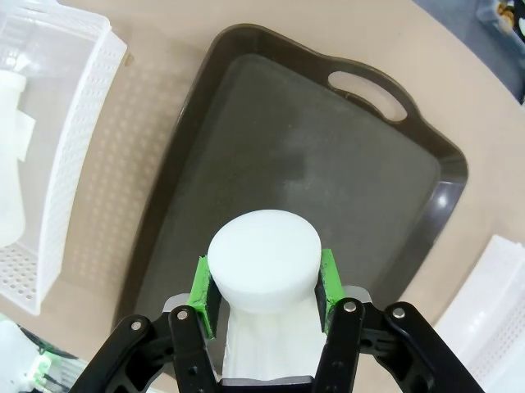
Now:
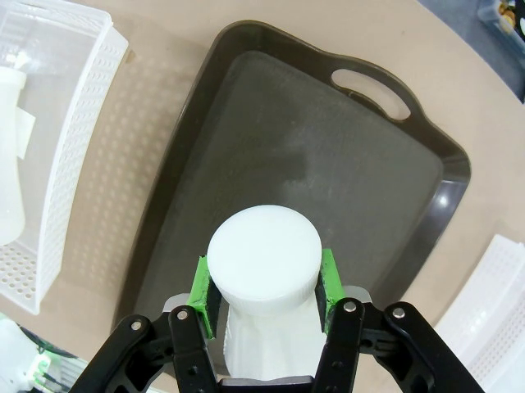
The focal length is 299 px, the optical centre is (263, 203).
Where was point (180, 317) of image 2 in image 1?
on the gripper
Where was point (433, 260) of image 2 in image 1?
[431, 261]
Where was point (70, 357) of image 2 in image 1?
[70, 358]
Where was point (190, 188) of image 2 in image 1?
[189, 190]
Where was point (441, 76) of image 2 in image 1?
[438, 77]
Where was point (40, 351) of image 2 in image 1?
[41, 352]
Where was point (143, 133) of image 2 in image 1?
[142, 135]
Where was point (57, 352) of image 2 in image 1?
[57, 353]
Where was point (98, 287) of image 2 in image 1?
[98, 288]
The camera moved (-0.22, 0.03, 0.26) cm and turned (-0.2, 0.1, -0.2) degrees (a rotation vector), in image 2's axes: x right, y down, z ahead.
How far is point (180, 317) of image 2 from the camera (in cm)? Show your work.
Same point in image 1: it moves with the camera, so can't triangulate
Estimated depth ~ 10.0 cm
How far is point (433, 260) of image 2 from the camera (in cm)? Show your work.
Same point in image 1: (431, 261)
Lens distortion: too large to triangulate
Estimated depth ~ 32.8 cm
